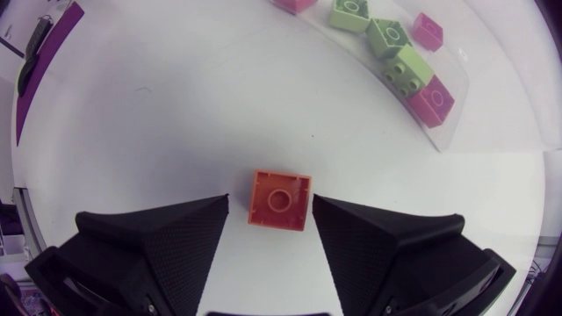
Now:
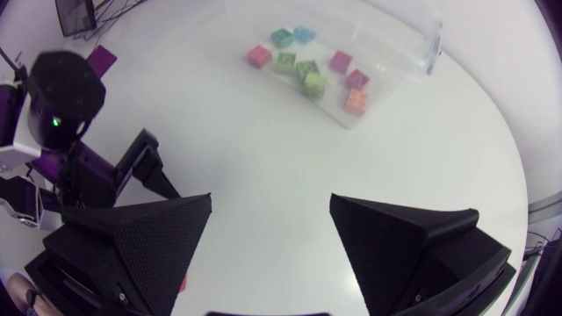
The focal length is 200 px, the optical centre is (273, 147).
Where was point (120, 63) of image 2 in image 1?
[85, 18]
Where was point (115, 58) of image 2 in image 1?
[83, 13]
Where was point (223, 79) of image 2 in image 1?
[223, 27]
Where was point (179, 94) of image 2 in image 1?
[143, 56]
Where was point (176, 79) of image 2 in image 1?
[144, 30]
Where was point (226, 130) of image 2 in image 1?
[224, 134]
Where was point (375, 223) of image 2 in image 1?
on the gripper
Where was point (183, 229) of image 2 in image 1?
on the gripper
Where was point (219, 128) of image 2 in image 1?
[209, 129]
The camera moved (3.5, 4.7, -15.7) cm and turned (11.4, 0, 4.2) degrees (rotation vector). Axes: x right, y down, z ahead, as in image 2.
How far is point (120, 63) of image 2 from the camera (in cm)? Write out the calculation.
Same point in image 1: (85, 18)
Lens distortion: too large to triangulate
Depth ≈ 37.8 cm
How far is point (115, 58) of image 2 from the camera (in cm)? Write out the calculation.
Same point in image 1: (83, 13)
Lens distortion: too large to triangulate
Depth ≈ 38.8 cm
